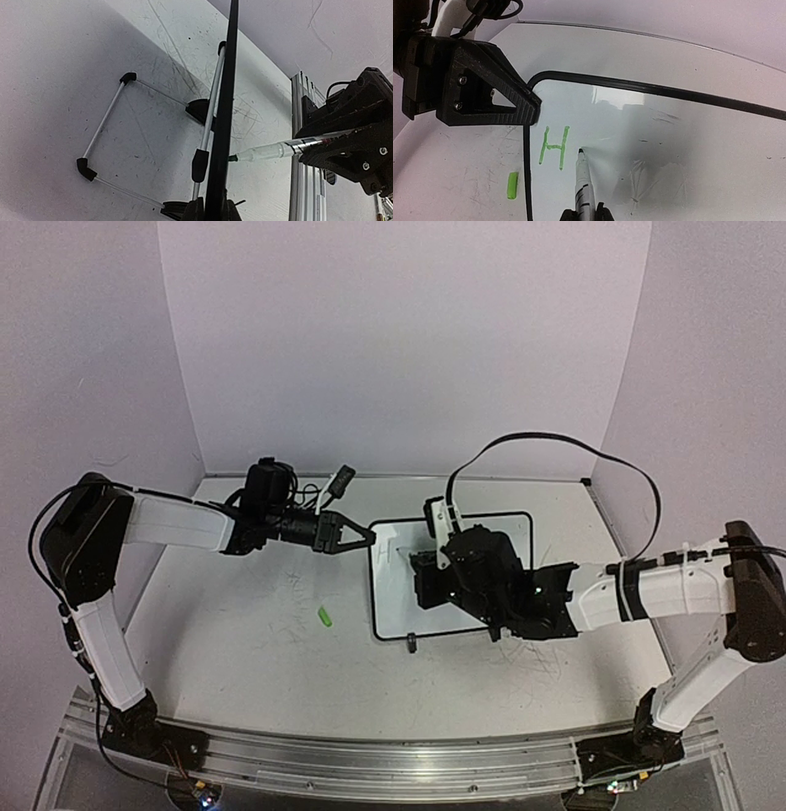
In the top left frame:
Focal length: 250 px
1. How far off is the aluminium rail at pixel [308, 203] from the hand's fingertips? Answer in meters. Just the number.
0.414
